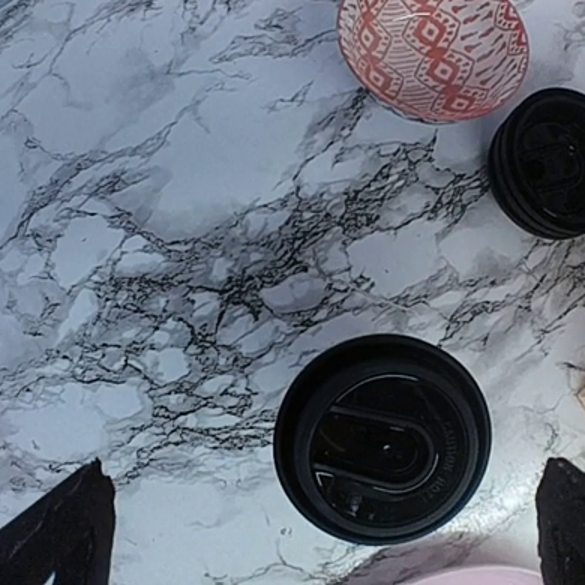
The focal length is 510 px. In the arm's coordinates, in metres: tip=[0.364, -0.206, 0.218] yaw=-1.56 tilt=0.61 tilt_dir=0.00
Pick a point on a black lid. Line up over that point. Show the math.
Black lid: at (381, 434)
Spot straight below the gripper: (323, 423)
Offset right in the picture ≈ 0.022 m
Offset up in the picture ≈ -0.006 m
Picture right, in the arm's axes = (cos(yaw), sin(yaw)) = (cos(-1.56), sin(-1.56)) = (0.011, -1.000)
Picture up, in the arm's axes = (-sin(yaw), cos(yaw)) = (1.000, 0.011)
Move = offset right × picture right + offset up × picture up = 0.022 × (0.011, -1.000) + (-0.006) × (1.000, 0.011) = (-0.006, -0.022) m
Goal = tip + move = (0.364, -0.206) + (-0.006, -0.022) = (0.358, -0.228) m
Length of the move = √((-0.006)² + (-0.022)²) = 0.023 m
Already lined up (within 0.02 m)? 0.023 ≥ 0.02, so no
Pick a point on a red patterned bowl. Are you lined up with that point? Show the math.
Red patterned bowl: at (432, 36)
Spot straight below the gripper: (323, 423)
Offset right in the picture ≈ 0.079 m
Offset up in the picture ≈ 0.228 m
Picture right, in the arm's axes = (cos(yaw), sin(yaw)) = (cos(-1.56), sin(-1.56)) = (0.011, -1.000)
Picture up, in the arm's axes = (-sin(yaw), cos(yaw)) = (1.000, 0.011)
Move = offset right × picture right + offset up × picture up = 0.079 × (0.011, -1.000) + 0.228 × (1.000, 0.011) = (0.229, -0.076) m
Goal = tip + move = (0.364, -0.206) + (0.229, -0.076) = (0.593, -0.282) m
Length of the move = √(0.229² + (-0.076)²) = 0.241 m
Lined up (within 0.02 m)? 0.241 ≥ 0.02, so no
